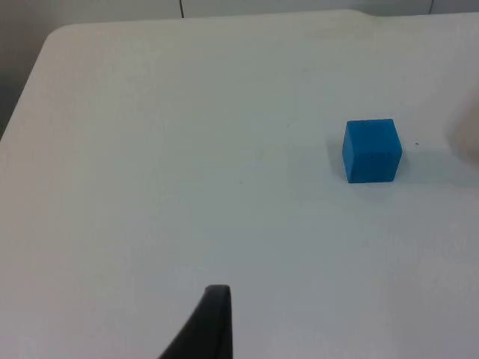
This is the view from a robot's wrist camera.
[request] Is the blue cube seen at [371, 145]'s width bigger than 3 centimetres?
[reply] Yes
